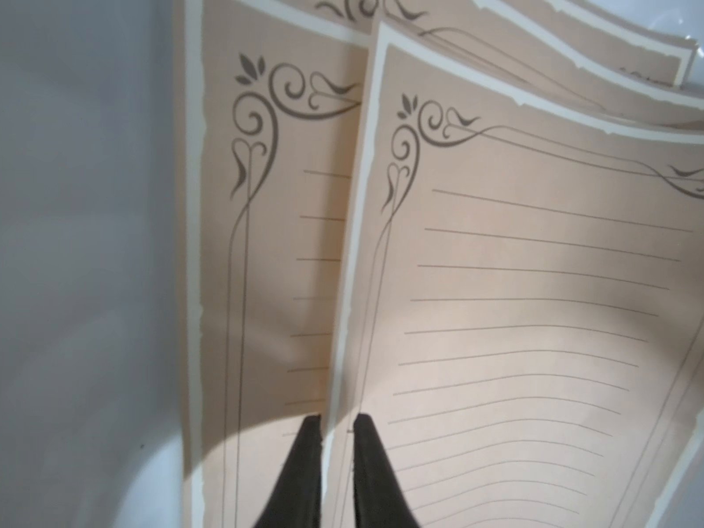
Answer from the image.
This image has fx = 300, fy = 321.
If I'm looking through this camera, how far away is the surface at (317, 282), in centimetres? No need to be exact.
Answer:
approximately 9 centimetres
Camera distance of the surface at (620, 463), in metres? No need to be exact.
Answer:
approximately 0.16 metres
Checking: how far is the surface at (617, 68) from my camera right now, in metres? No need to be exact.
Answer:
approximately 0.11 metres
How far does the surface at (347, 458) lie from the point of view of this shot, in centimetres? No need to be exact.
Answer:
approximately 11 centimetres
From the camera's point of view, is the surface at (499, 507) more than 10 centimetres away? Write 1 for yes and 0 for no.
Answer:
1
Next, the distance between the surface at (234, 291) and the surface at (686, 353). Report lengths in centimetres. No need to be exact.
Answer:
approximately 20 centimetres
